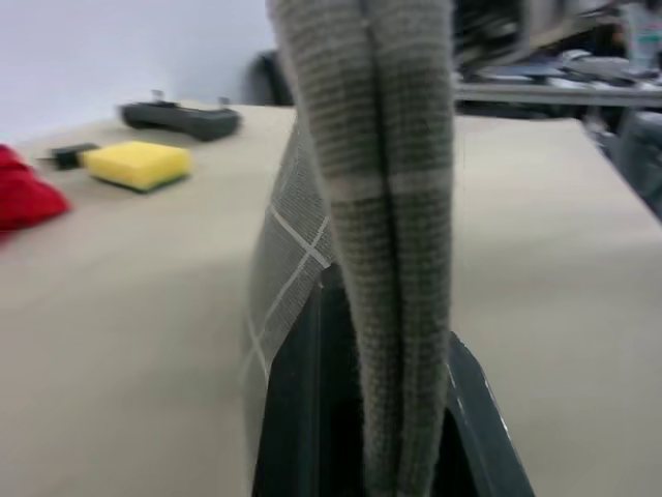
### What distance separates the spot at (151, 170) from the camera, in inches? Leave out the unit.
16.9

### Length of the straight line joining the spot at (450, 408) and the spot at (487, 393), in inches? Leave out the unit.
0.3

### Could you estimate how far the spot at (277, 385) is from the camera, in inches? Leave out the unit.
2.5

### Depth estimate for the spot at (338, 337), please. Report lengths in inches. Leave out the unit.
2.6

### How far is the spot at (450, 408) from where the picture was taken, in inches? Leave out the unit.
2.4

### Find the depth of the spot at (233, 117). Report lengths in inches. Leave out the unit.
25.1

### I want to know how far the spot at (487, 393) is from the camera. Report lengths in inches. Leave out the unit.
2.5

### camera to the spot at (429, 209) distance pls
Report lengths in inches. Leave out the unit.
2.2

